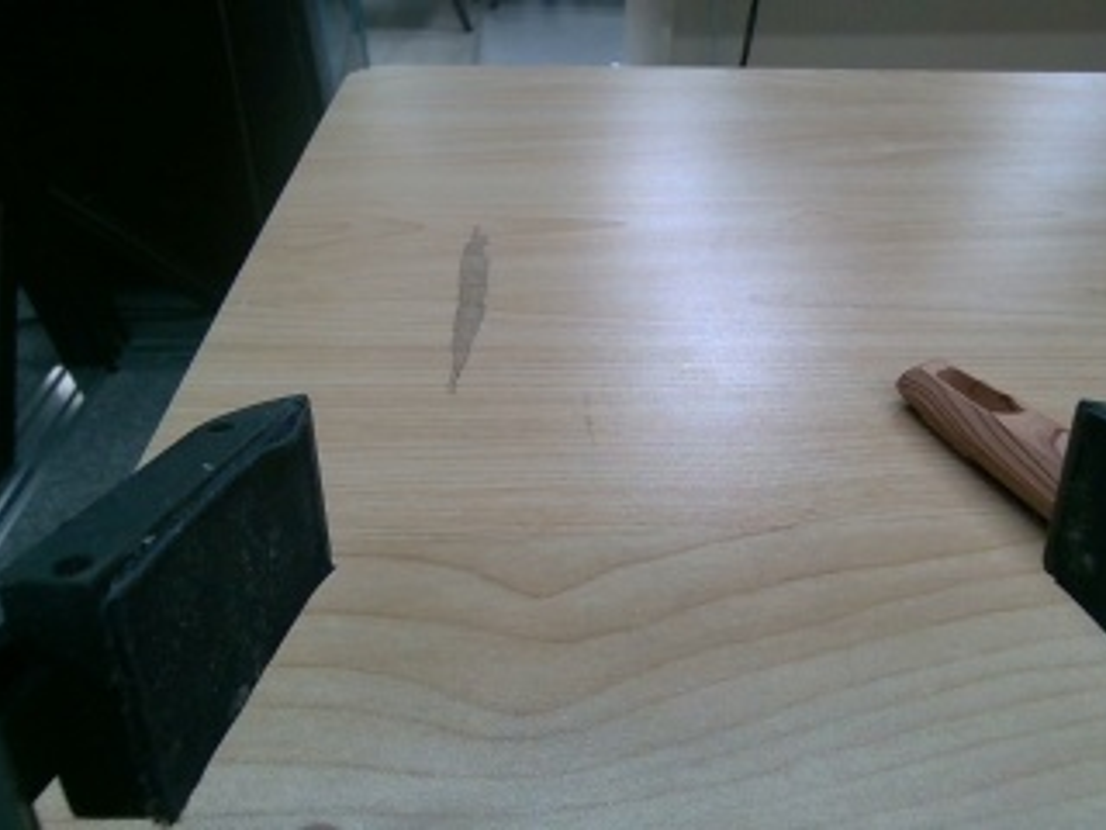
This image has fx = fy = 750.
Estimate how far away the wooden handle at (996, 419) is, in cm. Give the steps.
Actual size ≈ 1.7 cm
Endpoints: (969, 455), (1013, 397)
Apparent size = √((1013 - 969)² + (455 - 397)²) = 73 px
Depth = focal length × actual size / apparent size = 750 × 1.7 / 73 = 17.5 cm
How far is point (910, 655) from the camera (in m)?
0.143
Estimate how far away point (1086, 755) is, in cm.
12.9
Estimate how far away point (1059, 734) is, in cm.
13.1
